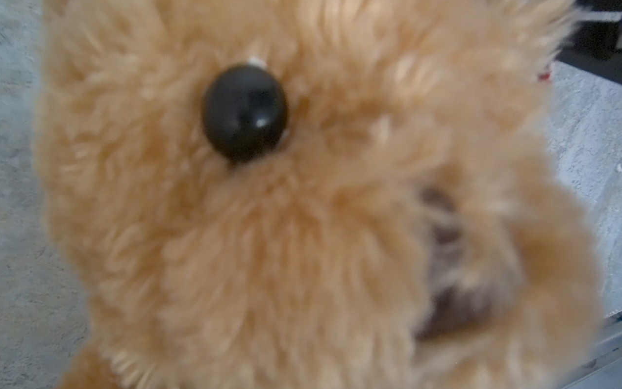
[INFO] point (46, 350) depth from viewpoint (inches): 4
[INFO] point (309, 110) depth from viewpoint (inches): 2
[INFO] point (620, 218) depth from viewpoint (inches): 12
